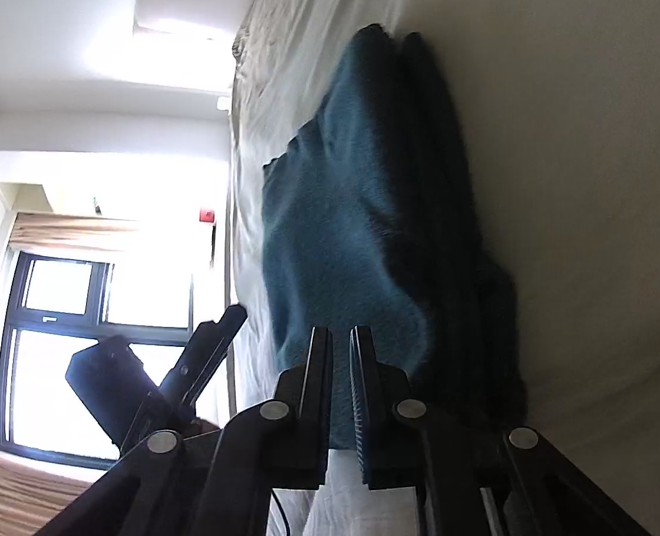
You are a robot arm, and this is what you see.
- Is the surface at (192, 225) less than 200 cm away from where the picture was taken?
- No.
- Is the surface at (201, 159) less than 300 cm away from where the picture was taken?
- Yes.
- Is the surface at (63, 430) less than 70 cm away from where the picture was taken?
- No.
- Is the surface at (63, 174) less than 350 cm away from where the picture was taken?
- Yes.
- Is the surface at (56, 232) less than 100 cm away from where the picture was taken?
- No.
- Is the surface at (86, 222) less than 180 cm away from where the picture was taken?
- No.
